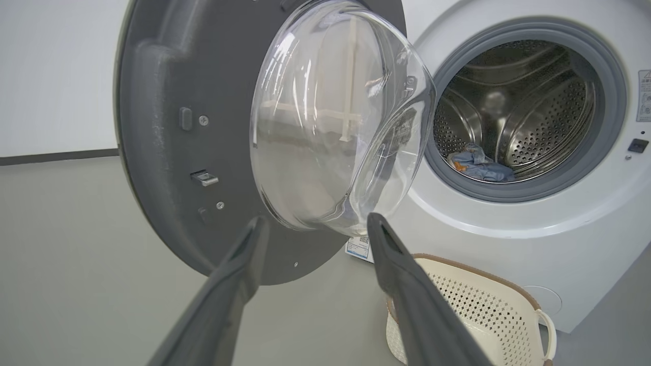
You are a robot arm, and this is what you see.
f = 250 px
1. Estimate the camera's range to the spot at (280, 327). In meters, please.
0.529 meters
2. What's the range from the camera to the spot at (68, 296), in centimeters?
54.6 centimeters
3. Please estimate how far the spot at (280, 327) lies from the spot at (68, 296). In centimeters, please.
50.7 centimeters
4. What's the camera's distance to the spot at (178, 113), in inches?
6.4 inches
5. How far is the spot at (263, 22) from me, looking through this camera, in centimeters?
18.9 centimeters
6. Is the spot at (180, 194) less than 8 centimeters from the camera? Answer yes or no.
No
